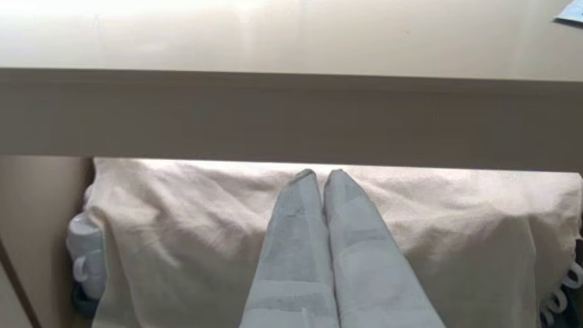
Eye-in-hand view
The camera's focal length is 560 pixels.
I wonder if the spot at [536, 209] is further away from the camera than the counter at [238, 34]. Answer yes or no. yes
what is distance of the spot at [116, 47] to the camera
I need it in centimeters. 56.2 cm
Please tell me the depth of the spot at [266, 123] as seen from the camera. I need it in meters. 0.552 m
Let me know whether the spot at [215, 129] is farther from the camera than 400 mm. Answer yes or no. yes
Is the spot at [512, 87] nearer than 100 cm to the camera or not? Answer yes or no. yes
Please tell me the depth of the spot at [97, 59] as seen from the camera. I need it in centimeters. 54.1 cm
